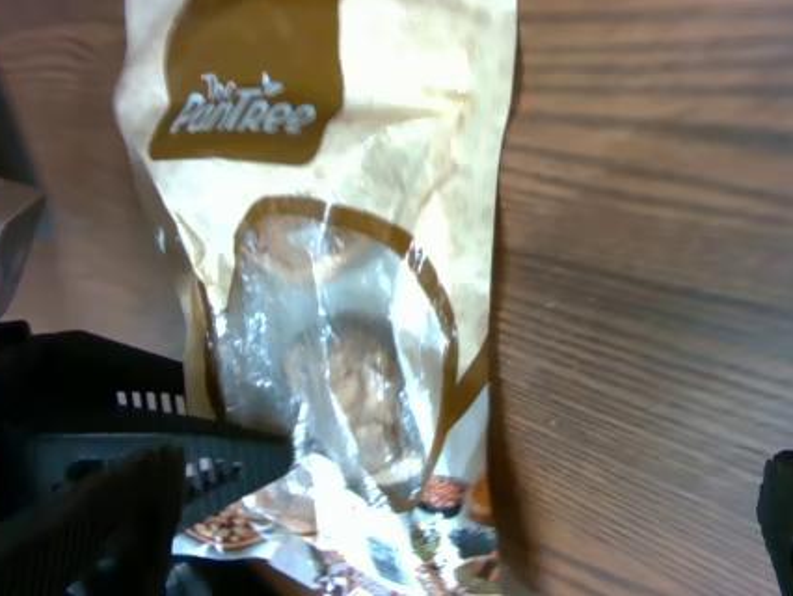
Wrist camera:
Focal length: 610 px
Is the bag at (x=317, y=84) less than 5.1 cm from the gripper's fingertips? Reply YES or NO.
NO

